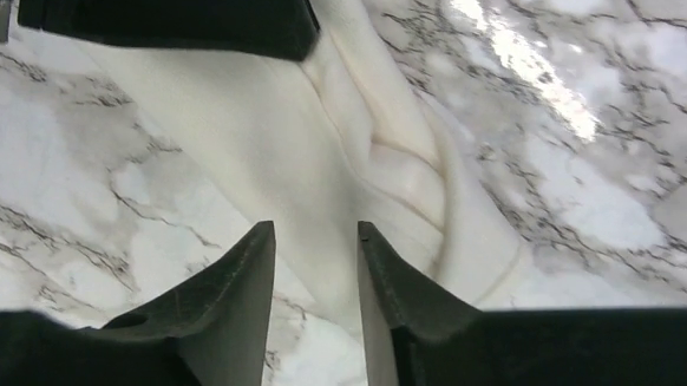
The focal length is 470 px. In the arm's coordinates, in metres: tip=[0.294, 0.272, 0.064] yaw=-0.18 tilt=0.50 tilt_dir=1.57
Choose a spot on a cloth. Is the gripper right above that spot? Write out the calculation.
Cloth: pixel (319, 145)
Spot straight below the gripper: (328, 183)
Offset right in the image ≈ -0.004 m
Offset up in the image ≈ 0.016 m
Image right, in the arm's axes = (cos(yaw), sin(yaw)) = (cos(-0.18), sin(-0.18)) = (0.984, -0.179)
Image up, in the arm's axes = (-sin(yaw), cos(yaw)) = (0.179, 0.984)
Move = offset right · image right + offset up · image up = -0.004 · (0.984, -0.179) + 0.016 · (0.179, 0.984) = (-0.001, 0.016) m
New position = tip + move = (0.294, 0.272) + (-0.001, 0.016) = (0.293, 0.288) m
Length of the move = √((-0.001)² + 0.016²) = 0.016 m
Lined up (within 0.02 m)? 0.016 < 0.02, so yes
